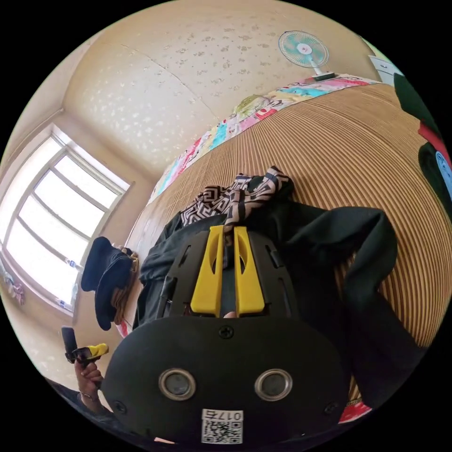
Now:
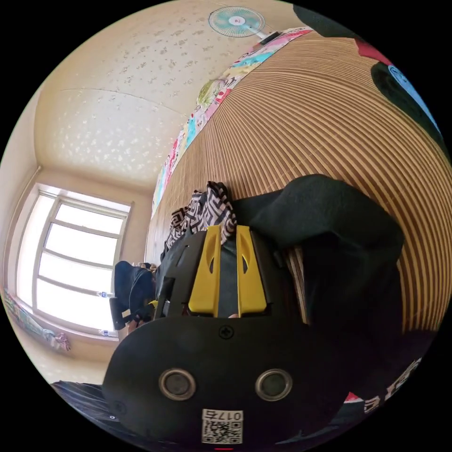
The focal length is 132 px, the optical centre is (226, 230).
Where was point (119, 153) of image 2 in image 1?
[140, 129]
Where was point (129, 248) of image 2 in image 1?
[113, 226]
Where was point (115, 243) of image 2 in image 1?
[101, 216]
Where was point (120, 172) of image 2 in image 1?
[133, 148]
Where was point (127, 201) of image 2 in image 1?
[128, 179]
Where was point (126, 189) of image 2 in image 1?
[132, 167]
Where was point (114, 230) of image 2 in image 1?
[105, 202]
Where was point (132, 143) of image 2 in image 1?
[157, 124]
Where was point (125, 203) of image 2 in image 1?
[126, 180]
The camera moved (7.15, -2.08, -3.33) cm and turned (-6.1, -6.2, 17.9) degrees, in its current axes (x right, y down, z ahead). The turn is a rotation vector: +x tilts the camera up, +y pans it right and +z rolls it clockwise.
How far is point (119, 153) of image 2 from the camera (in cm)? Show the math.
Same point in image 1: (140, 129)
Lens distortion: too large to triangulate
Estimated depth ≈ 122.3 cm
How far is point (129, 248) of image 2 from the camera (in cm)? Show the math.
Same point in image 1: (113, 226)
Lens distortion: too large to triangulate
Estimated depth ≈ 157.5 cm
